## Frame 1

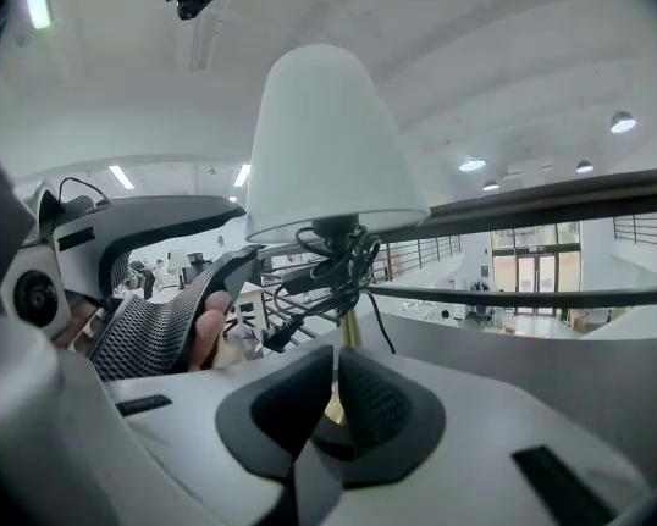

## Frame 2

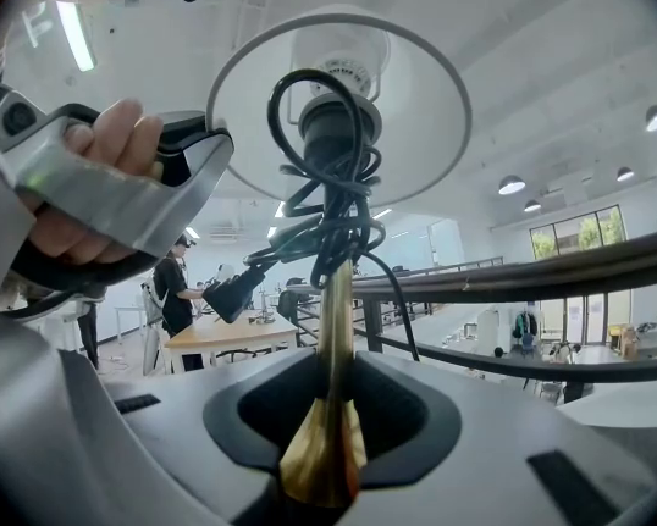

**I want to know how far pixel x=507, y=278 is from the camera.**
26.7 cm.

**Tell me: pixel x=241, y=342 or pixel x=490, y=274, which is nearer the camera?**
Pixel x=490, y=274.

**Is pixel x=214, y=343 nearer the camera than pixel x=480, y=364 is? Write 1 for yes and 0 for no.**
0

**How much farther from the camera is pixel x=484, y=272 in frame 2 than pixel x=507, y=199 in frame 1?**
6.2 cm.

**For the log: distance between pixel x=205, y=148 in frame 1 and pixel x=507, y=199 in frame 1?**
234.7 cm.

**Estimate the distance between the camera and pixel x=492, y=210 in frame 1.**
27.6 cm.

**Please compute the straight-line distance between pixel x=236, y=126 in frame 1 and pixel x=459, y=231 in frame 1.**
241.5 cm.

